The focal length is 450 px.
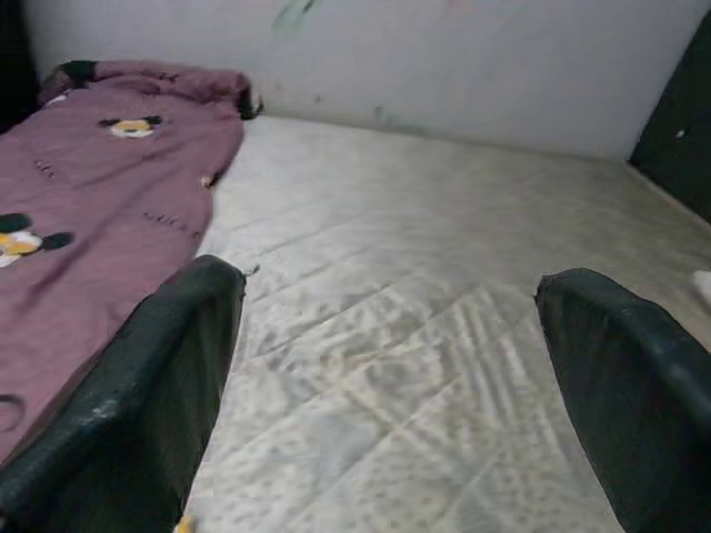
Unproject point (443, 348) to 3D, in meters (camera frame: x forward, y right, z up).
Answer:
(0.654, 0.128, -0.123)

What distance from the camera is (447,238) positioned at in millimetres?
911

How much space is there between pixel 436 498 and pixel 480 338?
10.63 inches

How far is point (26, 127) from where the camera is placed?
98.2 centimetres

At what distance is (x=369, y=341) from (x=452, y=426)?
16.2cm

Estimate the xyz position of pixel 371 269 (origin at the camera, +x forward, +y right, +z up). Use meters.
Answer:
(0.785, 0.028, -0.011)

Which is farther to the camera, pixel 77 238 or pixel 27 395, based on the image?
pixel 77 238

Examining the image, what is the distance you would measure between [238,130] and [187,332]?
3.839 ft

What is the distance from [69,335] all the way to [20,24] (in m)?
1.09

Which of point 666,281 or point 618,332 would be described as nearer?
point 618,332

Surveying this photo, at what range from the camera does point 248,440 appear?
495 mm

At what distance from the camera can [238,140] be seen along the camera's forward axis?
1.13 meters

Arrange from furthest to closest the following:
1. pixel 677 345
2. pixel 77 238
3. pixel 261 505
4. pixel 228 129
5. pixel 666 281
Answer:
pixel 228 129 > pixel 666 281 > pixel 77 238 > pixel 261 505 > pixel 677 345

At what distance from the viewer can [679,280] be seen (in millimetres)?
913

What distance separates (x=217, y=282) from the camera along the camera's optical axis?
84 mm

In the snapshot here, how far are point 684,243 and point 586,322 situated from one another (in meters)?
1.22

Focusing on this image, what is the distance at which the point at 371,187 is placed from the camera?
104.6 cm

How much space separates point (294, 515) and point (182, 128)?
3.044 feet

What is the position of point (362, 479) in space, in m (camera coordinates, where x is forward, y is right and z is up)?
(0.477, 0.008, -0.227)

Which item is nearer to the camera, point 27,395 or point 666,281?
point 27,395

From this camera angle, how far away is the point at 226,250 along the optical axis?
30.33 inches

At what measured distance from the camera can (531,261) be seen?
0.89 m

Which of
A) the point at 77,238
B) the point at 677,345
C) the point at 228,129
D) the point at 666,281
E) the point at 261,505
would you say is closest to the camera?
the point at 677,345
